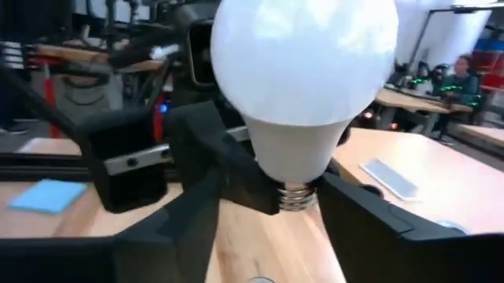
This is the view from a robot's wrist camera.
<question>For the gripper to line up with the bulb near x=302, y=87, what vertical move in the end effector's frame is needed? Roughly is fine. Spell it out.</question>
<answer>up: four centimetres</answer>
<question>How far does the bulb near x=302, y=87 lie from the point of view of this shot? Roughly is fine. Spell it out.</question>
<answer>seven centimetres</answer>
